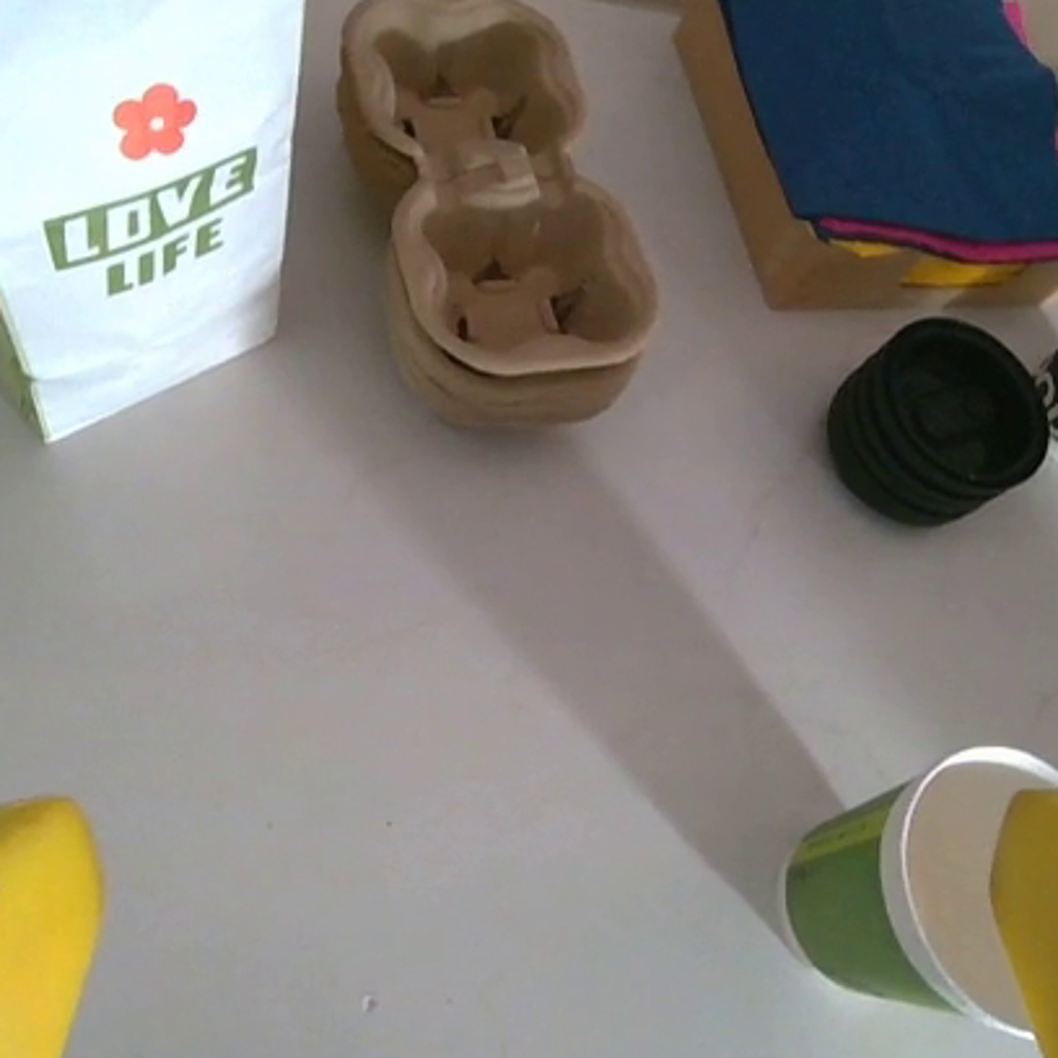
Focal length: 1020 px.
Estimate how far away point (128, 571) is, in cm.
40.3
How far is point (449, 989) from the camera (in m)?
0.367
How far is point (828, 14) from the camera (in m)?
0.568
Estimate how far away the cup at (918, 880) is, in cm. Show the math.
Physical size ≈ 8.2 cm
Opposite edges: (896, 998), (941, 761)
Size in the image = sqrt((941 - 896)^2 + (998 - 761)^2) = 241 px
Depth = focal length * physical size / size in the image = 1020 * 8.2 / 241 = 34.7 cm
